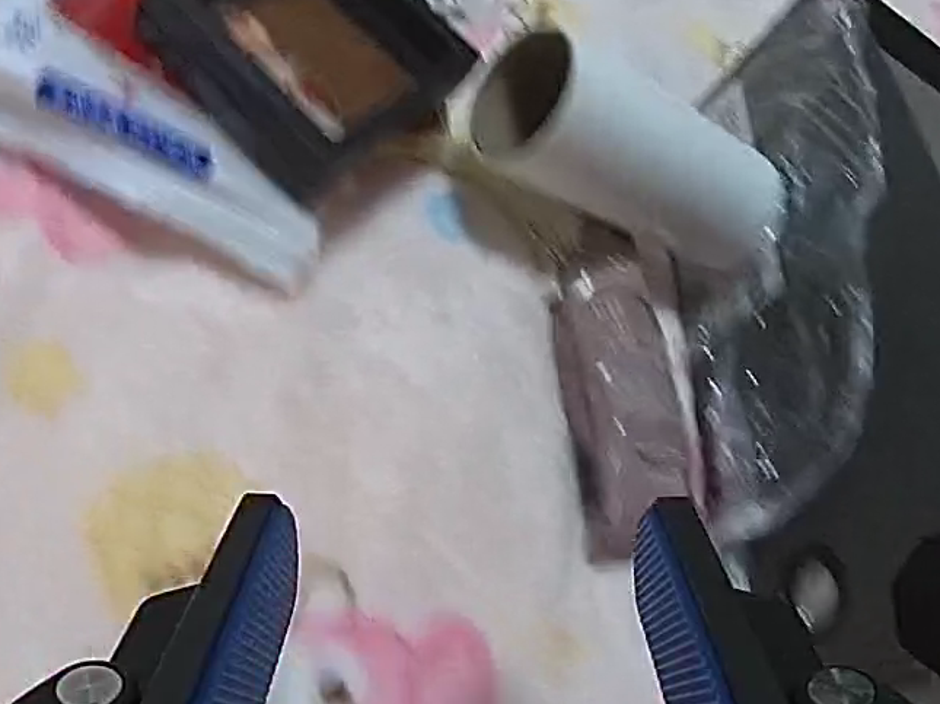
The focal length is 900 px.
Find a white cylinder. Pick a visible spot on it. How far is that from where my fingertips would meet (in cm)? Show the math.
Where the fingertips would meet: at (459, 522), depth ~ 13.1 cm
White cylinder: at (574, 126), depth ~ 22.2 cm
Forward = object depth - fingertip depth = 22.2 - 13.1 = 9.1 cm
Right of the fingertips ~ 2.9 cm
Down from the fingertips ~ -7.6 cm
Distance = sqrt(forward**2 + right**2 + down**2) = sqrt(9.1**2 + 2.9**2 + (-7.6)**2) = 12.2 cm
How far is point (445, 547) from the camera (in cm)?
20.0
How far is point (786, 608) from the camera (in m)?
0.094
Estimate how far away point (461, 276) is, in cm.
24.7
